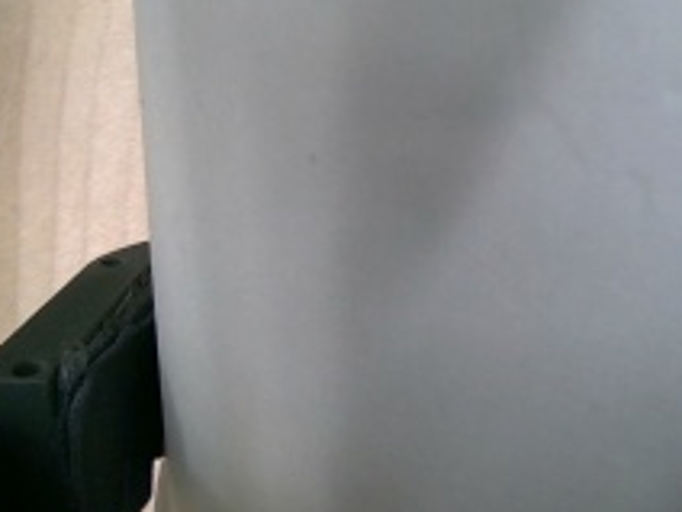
the point at (8, 320) camera range: 14.6 cm
the point at (33, 301) vs the point at (49, 491) farther: the point at (33, 301)
camera depth of the point at (484, 259): 3.9 cm
distance the point at (461, 223) to the point at (651, 349): 1.5 cm
